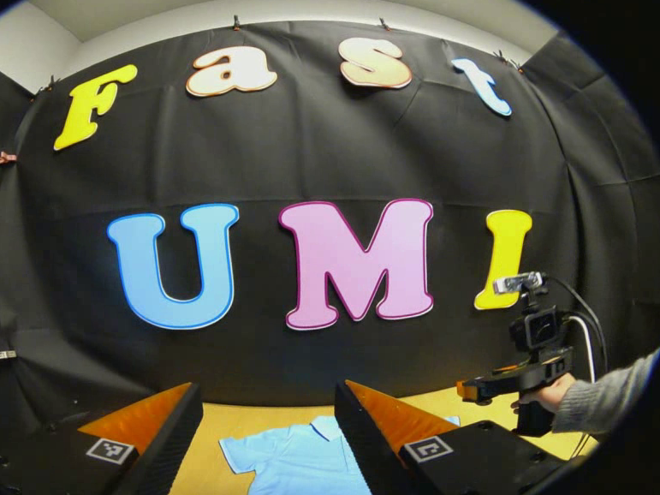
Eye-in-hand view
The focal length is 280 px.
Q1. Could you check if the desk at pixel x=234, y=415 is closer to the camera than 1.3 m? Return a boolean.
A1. true

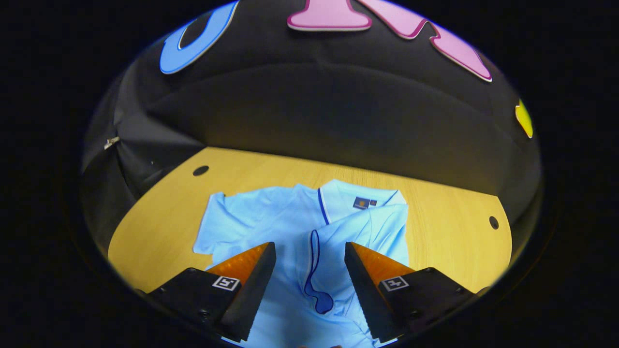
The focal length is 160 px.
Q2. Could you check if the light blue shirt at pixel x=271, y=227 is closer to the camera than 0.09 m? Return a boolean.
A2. false

